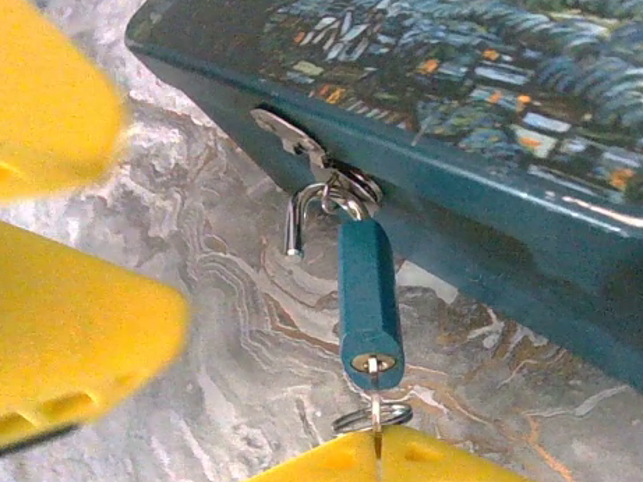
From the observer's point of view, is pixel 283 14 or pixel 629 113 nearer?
pixel 629 113

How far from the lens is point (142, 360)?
0.117 m

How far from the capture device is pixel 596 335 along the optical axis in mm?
97

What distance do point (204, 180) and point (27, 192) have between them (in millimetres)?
178

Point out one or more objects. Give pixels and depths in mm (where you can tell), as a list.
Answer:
- dark-blue starry-night tin box [553,99]: 70 mm
- key [378,400]
- padlock [368,287]: 99 mm

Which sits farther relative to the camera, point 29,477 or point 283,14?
point 29,477

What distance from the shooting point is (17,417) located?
11.7 centimetres

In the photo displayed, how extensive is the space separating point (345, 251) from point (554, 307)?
4.2cm

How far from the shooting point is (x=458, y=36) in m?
0.086

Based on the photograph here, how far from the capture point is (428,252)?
0.136 m

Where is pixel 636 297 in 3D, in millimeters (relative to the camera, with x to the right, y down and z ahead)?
(43, 8, 70)

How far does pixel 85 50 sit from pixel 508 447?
41.7cm

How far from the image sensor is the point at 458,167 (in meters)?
0.074

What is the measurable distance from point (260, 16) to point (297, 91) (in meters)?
0.034

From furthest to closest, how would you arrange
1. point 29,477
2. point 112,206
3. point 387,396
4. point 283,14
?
1. point 112,206
2. point 29,477
3. point 387,396
4. point 283,14

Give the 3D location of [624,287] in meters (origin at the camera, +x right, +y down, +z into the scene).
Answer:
(0.041, 0.006, 0.070)

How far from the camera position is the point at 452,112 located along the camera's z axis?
0.257ft

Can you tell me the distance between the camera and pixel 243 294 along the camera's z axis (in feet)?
0.634
